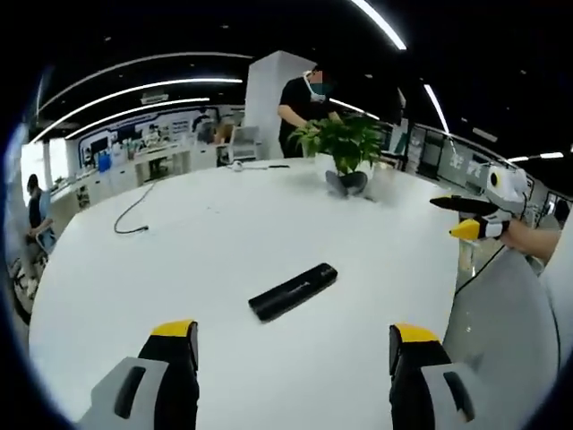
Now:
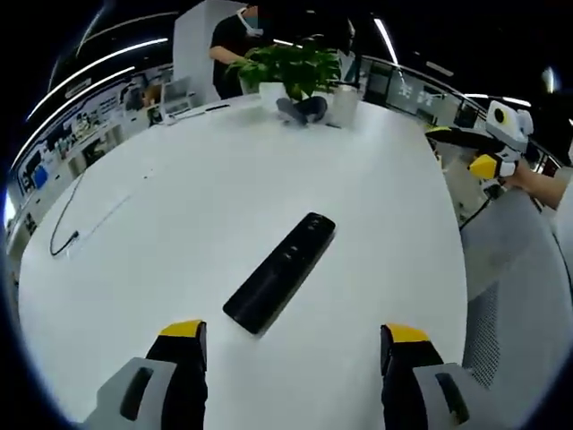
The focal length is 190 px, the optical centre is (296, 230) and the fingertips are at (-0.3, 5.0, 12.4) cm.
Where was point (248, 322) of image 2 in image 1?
[261, 312]
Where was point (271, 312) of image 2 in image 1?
[277, 311]
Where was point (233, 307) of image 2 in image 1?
[255, 302]
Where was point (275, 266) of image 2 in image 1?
[289, 288]
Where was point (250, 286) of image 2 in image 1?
[269, 294]
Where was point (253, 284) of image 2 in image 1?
[271, 294]
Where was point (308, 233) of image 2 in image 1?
[319, 276]
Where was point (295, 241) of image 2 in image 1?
[308, 278]
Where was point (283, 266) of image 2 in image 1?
[294, 289]
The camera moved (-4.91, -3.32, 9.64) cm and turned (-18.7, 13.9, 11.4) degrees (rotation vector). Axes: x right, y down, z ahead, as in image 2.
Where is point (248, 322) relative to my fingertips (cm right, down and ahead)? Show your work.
Match in image 1: (261, 312)
Lens distortion: significant, but it mostly cancels in the depth
Without the rotation = (261, 312) rotated by (18.7, -13.9, -11.4) degrees = (227, 258)
Shift in y = 258 - 322 = -64 px
Pixels from centre = 258 - 230 = 28 px
Depth = (focal length × move down - pixels from centre × move ahead) / shift = (190 × (-3.32) - 28 × 9.64) / (-64) = (-630.8 - 269.92) / (-64) = -900.72 / (-64) = 14.1 cm
Right of the camera ≈ -4.0 cm
Down from the camera ≈ 7.6 cm
From the fingertips = (right, down, depth) - fingertips = (-4.0, 7.6, 14.1) - (-0.3, 5.0, 12.4) = (-3.7, 2.6, 1.7) cm
Between the fingers? no
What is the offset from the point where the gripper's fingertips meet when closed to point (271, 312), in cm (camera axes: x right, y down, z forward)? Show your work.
Match in image 1: (277, 311)
Lens distortion: small
Without the rotation = (277, 311) rotated by (18.7, -13.9, -11.4) degrees = (242, 253)
Shift in y = 253 - 312 = -59 px
Pixels from centre = 253 - 230 = 23 px
Depth = (focal length × move down - pixels from centre × move ahead) / shift = (190 × (-3.32) - 23 × 9.64) / (-59) = (-630.8 - 221.72) / (-59) = -852.52 / (-59) = 14.4 cm
Right of the camera ≈ -2.0 cm
Down from the camera ≈ 6.7 cm
From the fingertips = (right, down, depth) - fingertips = (-2.0, 6.7, 14.4) - (-0.3, 5.0, 12.4) = (-1.7, 1.7, 2.0) cm
Between the fingers? no
